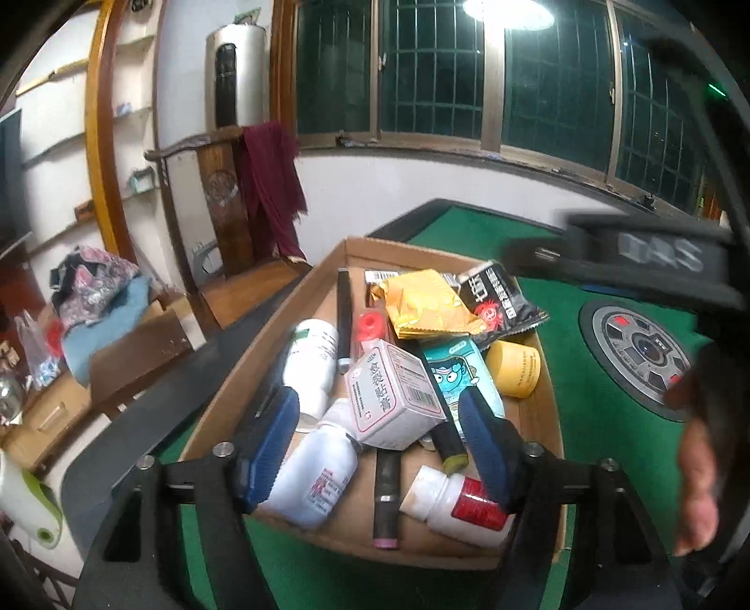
The width across the small box at <397, 407> works out to 4 centimeters.
Seen from the camera, of the yellow packet at <423, 308> and the small box at <397, 407> the further one is the yellow packet.
The camera is separated from the cluttered cardboard box at <347, 530> by 12 centimeters.
